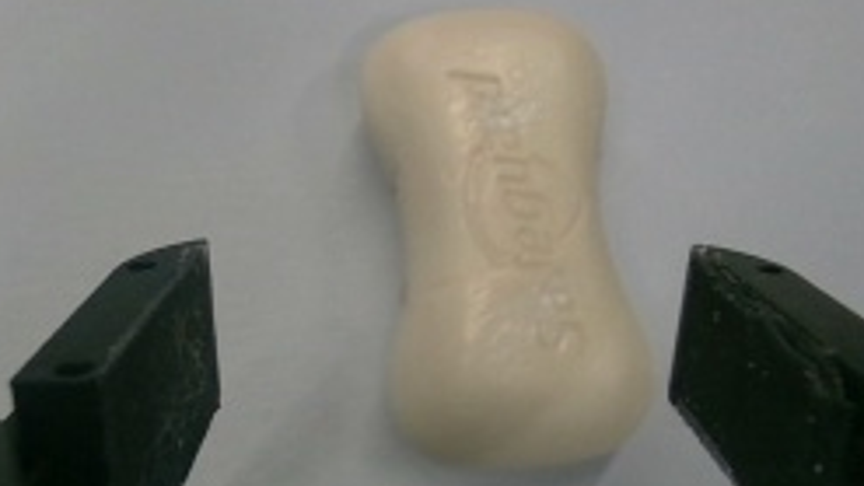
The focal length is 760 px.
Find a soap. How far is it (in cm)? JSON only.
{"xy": [508, 239], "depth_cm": 13.9}
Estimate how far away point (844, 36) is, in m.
0.190
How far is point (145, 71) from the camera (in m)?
0.175
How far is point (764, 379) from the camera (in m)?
0.086
